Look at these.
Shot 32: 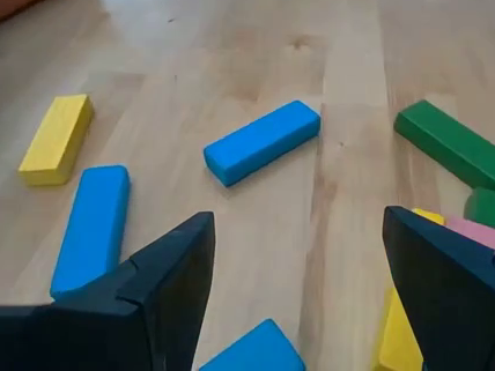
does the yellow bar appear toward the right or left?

left

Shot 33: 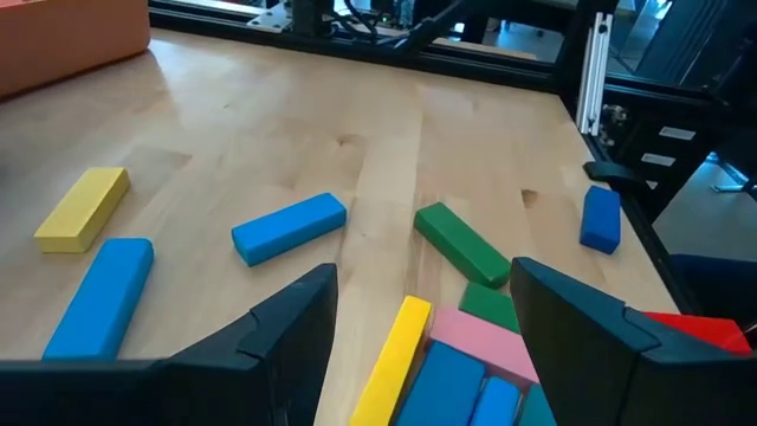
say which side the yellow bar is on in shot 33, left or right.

left

